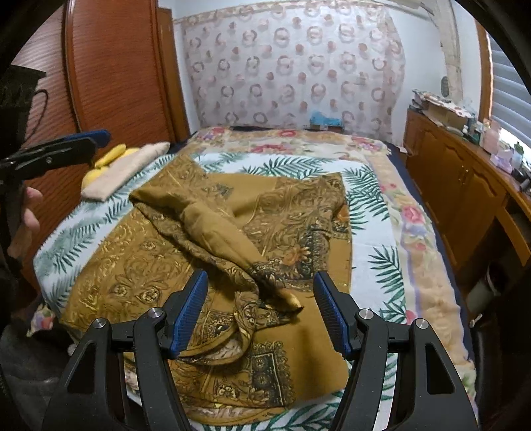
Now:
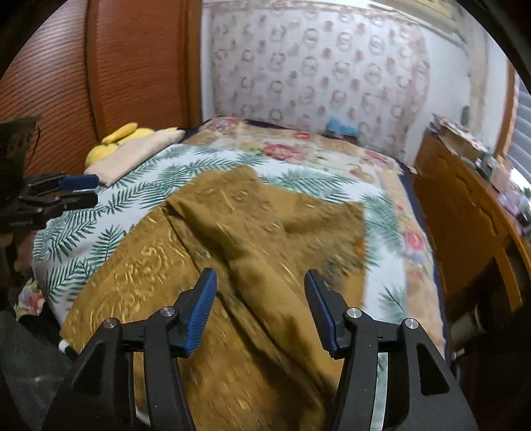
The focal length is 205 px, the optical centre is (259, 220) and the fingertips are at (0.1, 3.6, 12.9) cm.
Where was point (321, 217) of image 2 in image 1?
[299, 189]
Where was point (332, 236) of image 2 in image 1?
[311, 204]
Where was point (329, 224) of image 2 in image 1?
[307, 194]
